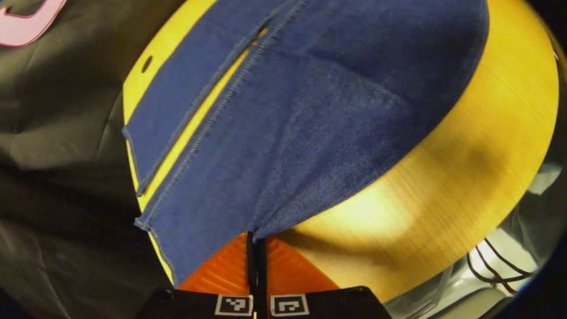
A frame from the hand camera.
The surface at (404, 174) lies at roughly 12.4 centimeters from the camera.
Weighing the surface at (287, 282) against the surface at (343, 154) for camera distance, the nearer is the surface at (287, 282).
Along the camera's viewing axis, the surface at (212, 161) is 21.1 centimeters out.
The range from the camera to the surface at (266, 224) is 16.3 centimeters.
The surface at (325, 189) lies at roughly 14.9 centimeters from the camera.
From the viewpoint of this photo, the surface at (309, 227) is 15.0 centimeters away.
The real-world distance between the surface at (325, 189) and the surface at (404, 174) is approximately 5.6 centimeters.
